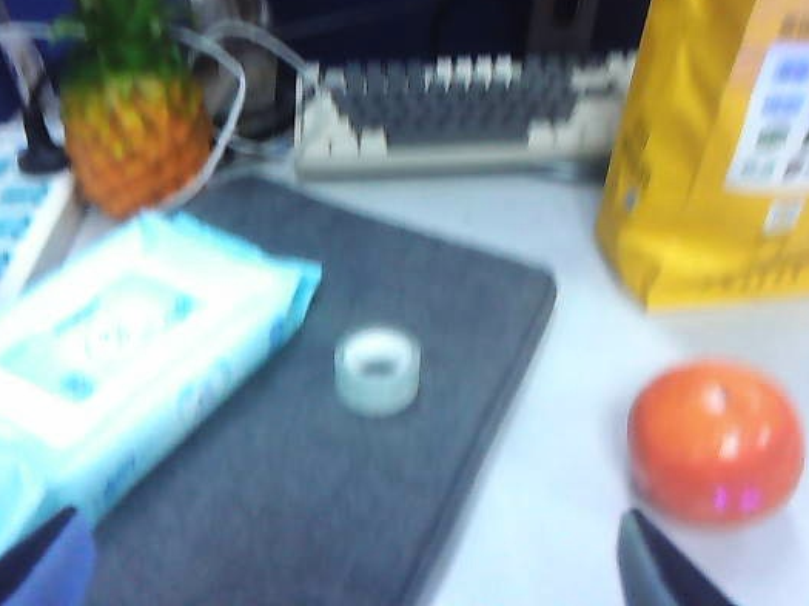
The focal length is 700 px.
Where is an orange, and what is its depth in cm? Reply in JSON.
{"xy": [715, 435], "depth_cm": 30.2}
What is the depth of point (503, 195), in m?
0.580
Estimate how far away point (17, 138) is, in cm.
57.0
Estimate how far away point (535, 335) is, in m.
0.422
